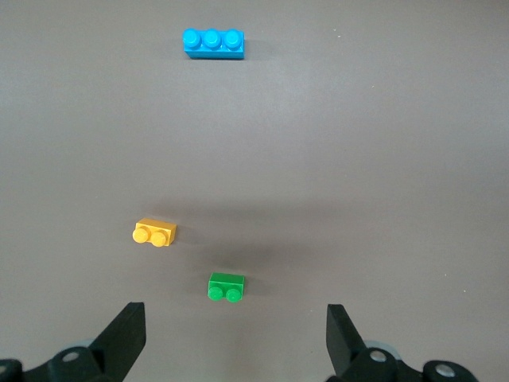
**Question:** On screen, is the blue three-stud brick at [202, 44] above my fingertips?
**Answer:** Yep.

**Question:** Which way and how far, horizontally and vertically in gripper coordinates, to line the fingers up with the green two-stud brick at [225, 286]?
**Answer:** To center the green two-stud brick at [225, 286] on the tool axis, the gripper moves 4.7 centimetres left and 13.4 centimetres down.

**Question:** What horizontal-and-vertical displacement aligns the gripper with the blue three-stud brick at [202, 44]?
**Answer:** In the plane perpendicular to the gripper's axis, the tool must move to align with the blue three-stud brick at [202, 44] by 7.5 centimetres left and 26.6 centimetres up.

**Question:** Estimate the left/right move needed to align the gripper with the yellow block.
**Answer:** To be in line with the yellow block, the fingertips should slide 15.8 centimetres left.

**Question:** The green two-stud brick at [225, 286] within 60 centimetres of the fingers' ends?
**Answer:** Yep

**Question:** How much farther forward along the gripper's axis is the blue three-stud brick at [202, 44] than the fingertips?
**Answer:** Along the tool axis, the blue three-stud brick at [202, 44] sits beyond the tool tip by 33.4 centimetres.

